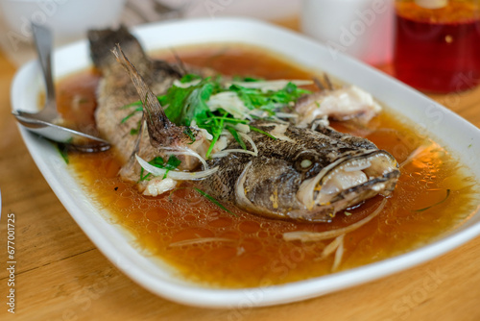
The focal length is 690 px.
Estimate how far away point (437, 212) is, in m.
0.39
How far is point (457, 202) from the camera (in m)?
0.39
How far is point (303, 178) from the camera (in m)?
0.37
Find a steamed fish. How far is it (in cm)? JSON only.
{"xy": [233, 154], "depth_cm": 41.1}
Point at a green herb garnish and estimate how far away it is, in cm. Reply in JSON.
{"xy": [220, 118], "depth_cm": 43.3}
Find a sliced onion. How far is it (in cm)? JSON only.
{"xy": [330, 233], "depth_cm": 37.7}
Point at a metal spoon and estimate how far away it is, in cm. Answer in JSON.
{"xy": [49, 110], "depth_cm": 49.9}
